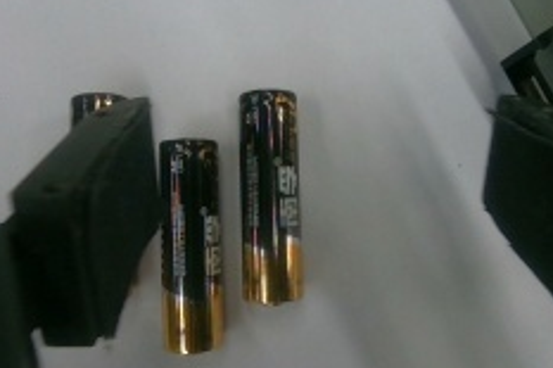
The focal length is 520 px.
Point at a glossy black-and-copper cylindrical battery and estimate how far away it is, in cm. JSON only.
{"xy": [188, 155], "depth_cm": 11.8}
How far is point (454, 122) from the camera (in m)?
0.128
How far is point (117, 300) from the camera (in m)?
0.079
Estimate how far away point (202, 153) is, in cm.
11.9
